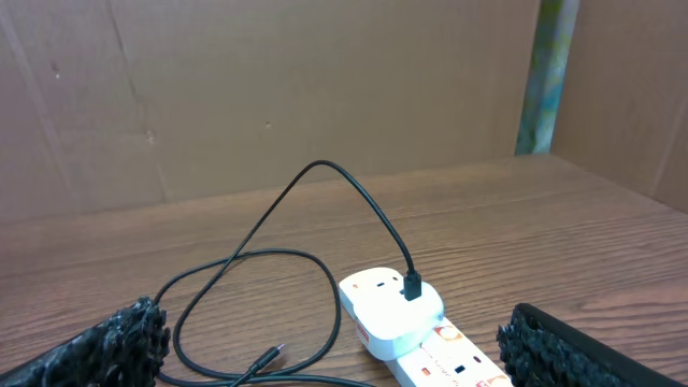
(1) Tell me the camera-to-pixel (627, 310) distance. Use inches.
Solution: 12
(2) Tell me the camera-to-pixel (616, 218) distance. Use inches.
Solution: 18
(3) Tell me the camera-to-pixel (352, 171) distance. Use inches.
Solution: 25
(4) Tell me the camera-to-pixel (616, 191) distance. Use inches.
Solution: 20
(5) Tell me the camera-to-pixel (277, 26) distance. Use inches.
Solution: 21
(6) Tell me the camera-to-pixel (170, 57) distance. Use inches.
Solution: 20
